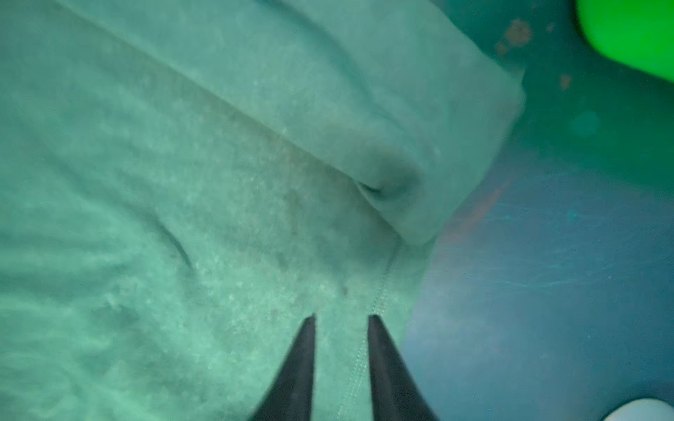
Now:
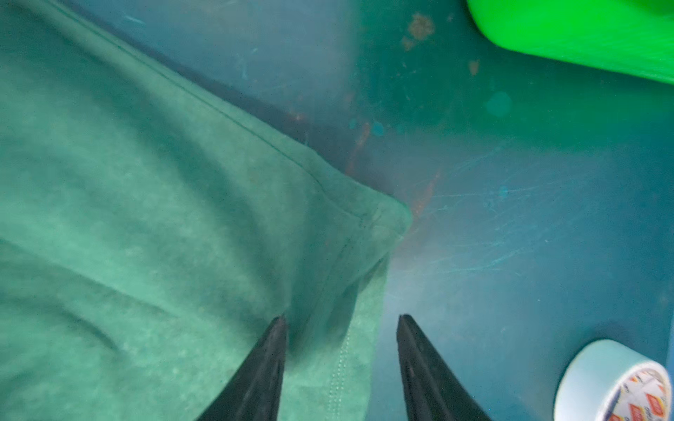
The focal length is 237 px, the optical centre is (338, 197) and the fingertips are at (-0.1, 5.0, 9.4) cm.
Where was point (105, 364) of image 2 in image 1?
[180, 276]
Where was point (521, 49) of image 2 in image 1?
[627, 61]
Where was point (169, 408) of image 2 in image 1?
[221, 328]
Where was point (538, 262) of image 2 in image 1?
[596, 297]
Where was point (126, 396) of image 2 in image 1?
[191, 308]
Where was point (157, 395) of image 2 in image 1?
[214, 314]
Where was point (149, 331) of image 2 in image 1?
[217, 257]
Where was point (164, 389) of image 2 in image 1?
[220, 311]
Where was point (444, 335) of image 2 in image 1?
[480, 343]
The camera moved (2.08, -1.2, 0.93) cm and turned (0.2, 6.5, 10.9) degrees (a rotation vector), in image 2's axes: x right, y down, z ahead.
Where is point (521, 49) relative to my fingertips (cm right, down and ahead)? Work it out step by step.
Match in image 1: (627, 61)
Lens distortion: small
Without the rotation = (627, 61) rotated by (-0.2, -6.5, -10.9) degrees = (542, 33)
Parallax in x = 542 - 521 = 21 px
Pixels from centre = 542 - 338 = 204 px
Depth = (focal length * move right - pixels from centre * move ahead) / parallax = (237 * 2.08 - 204 * 0.93) / 21 = (492.96 - 189.72) / 21 = 303.24 / 21 = 14.4 cm
Right of the camera ≈ 11.2 cm
Down from the camera ≈ -8.4 cm
From the fingertips = (right, down, depth) - fingertips = (11.2, -8.4, 14.4) - (-0.1, 5.0, 9.4) = (11.3, -13.4, 5.0) cm
Is that point where the fingertips would close? no
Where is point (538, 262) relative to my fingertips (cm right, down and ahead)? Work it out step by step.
Match in image 1: (596, 297)
Lens distortion: small
Without the rotation = (596, 297) rotated by (-0.2, -6.5, -10.9) degrees = (556, 244)
Parallax in x = 556 - 538 = 18 px
Pixels from centre = 556 - 338 = 218 px
Depth = (focal length * move right - pixels from centre * move ahead) / parallax = (237 * 2.08 - 218 * 0.93) / 18 = (492.96 - 202.74) / 18 = 290.22 / 18 = 16.1 cm
Right of the camera ≈ 13.7 cm
Down from the camera ≈ 4.2 cm
From the fingertips = (right, down, depth) - fingertips = (13.7, 4.2, 16.1) - (-0.1, 5.0, 9.4) = (13.8, -0.8, 6.7) cm
Is that point where the fingertips would close? no
